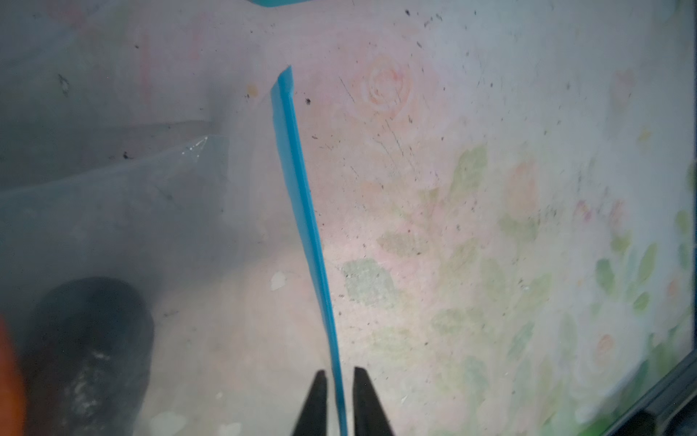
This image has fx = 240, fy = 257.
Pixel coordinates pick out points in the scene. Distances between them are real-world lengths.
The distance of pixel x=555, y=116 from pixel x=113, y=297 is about 14 inches.
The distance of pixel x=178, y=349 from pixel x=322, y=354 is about 3 inches.
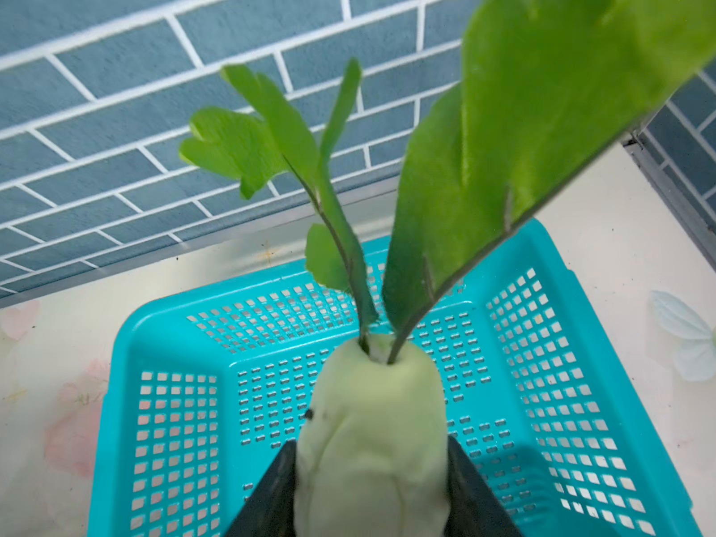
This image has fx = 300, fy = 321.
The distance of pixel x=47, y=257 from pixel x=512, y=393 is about 22 inches.
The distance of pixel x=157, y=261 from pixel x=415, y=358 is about 18 inches.
